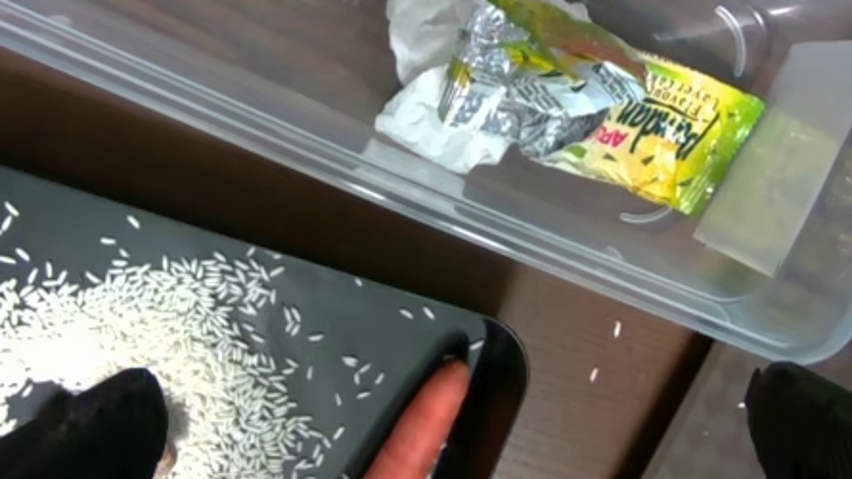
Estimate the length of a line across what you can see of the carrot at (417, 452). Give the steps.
True size ≈ 2.3 cm
Opposite edges: (388, 435), (435, 464)
Size in the image = √((435 − 388)² + (464 − 435)²) = 55 px
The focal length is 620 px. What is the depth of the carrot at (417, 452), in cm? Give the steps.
Distance = focal length × true size ÷ size in the image = 620 × 2.3 ÷ 55 = 25.9 cm
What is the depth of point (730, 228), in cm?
25.6
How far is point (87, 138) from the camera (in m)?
0.249
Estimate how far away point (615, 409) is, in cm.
29.0
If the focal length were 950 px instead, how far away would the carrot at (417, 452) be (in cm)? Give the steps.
Distance = focal length × true size ÷ size in the image = 950 × 2.3 ÷ 55 = 39.7 cm
